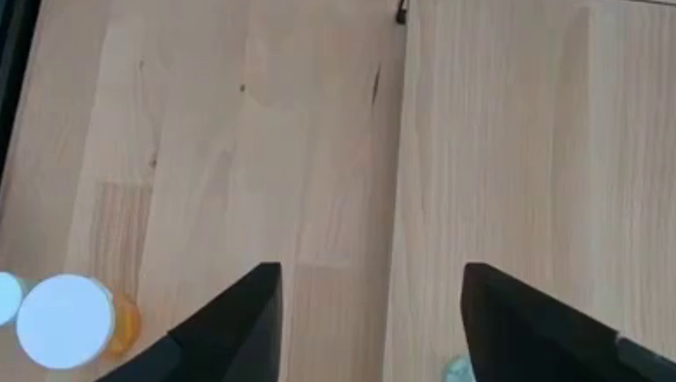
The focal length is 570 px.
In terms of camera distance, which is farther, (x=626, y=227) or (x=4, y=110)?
(x=4, y=110)

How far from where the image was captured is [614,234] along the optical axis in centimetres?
32.0

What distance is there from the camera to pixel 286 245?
0.353 m

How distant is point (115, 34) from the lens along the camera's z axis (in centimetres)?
38.4

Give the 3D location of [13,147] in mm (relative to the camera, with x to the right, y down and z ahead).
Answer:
(-210, -28, 359)

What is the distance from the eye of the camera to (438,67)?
34.1 cm

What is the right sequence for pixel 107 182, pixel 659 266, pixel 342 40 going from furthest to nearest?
pixel 342 40 > pixel 107 182 > pixel 659 266

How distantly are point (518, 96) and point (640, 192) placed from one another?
8.8 cm

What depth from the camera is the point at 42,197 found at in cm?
35.2

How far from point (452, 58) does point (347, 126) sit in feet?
0.260

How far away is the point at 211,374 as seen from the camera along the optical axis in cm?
6.5

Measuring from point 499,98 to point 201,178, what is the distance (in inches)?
7.45

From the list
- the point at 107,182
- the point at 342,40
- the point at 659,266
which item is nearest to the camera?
the point at 659,266

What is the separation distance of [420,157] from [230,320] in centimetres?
25.6

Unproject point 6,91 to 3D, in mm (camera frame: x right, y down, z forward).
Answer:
(-218, -65, 366)

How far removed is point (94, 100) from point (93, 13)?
0.065 metres

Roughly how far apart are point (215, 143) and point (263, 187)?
43mm

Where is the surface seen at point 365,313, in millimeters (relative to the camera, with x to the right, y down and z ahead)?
(16, 74, 345)

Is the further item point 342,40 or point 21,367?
point 342,40

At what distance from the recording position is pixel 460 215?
1.043ft

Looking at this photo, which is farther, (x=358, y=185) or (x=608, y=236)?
(x=358, y=185)

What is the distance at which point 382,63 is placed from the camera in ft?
1.279

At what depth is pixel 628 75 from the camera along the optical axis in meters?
0.347
